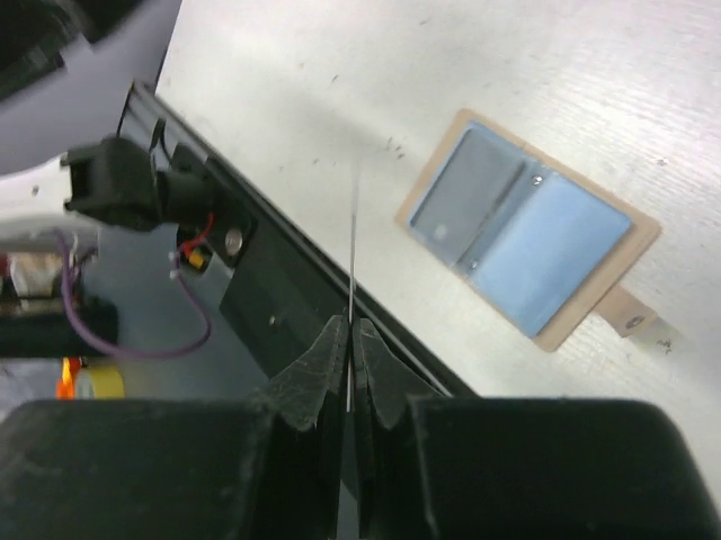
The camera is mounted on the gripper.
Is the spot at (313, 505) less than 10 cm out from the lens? Yes
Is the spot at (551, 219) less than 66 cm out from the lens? Yes
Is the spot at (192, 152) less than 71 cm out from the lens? Yes
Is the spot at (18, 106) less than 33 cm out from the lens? No
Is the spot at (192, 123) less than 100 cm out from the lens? Yes
